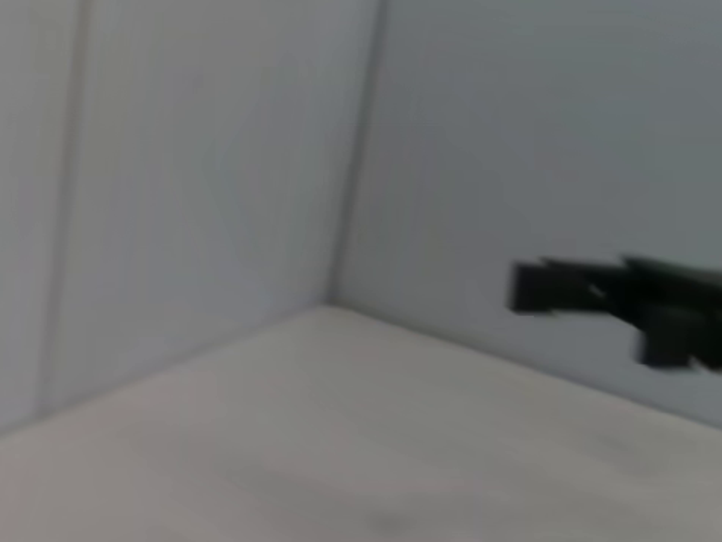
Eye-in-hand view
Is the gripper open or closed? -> Can't tell from this view
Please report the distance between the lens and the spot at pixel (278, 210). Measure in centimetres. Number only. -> 71.3
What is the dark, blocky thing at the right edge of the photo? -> It looks like part of the robot's own gripper.
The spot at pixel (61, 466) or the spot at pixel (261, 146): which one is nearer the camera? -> spot at pixel (61, 466)
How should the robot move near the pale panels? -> It should move slowly and keep the gripper clear of the panels so that it doesn't bump or scratch them.
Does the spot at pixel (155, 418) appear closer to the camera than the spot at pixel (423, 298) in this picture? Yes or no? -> Yes.
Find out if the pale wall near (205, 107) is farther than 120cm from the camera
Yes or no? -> No.
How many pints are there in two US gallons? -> 16 pints
